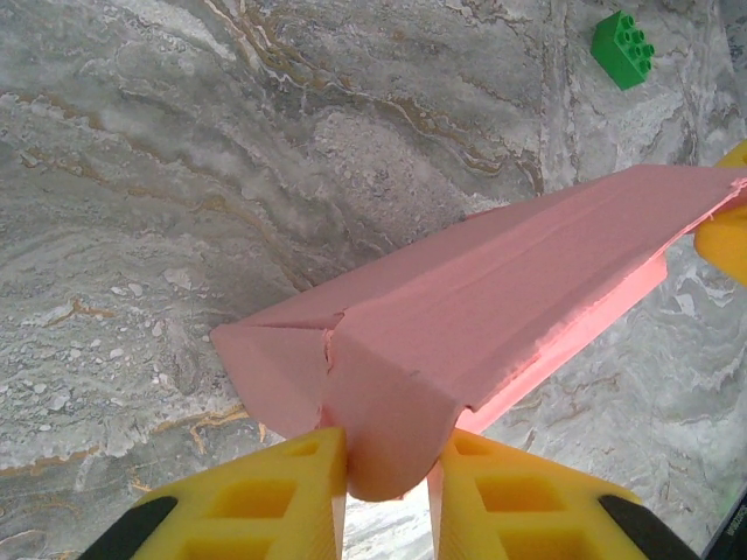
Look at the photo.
In the camera's view, which way, right or left, should the green brick near (x=621, y=49) be pushed to move it toward the gripper?
left
Between the green brick near (x=621, y=49) and the image centre, which has the larger pixel x-coordinate, the centre or the object?
the object
